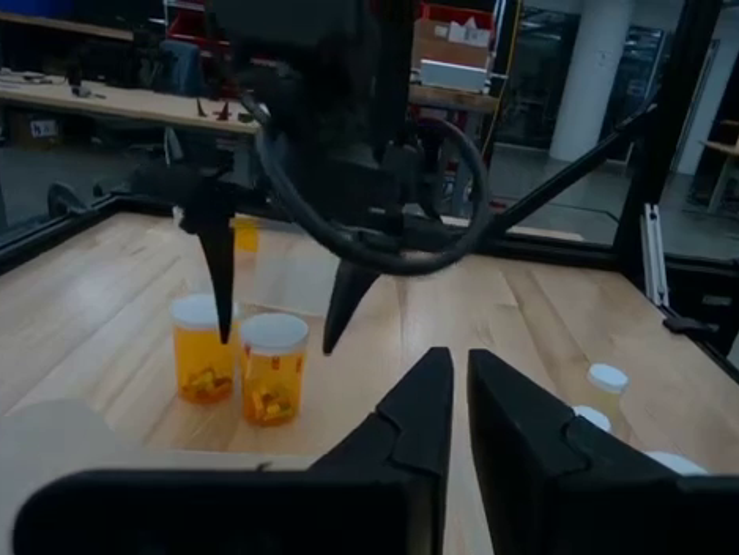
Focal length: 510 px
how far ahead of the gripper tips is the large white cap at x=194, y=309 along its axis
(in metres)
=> 0.226 m.
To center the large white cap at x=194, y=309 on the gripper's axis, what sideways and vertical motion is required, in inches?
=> Left: 6.6 in, down: 3.0 in.
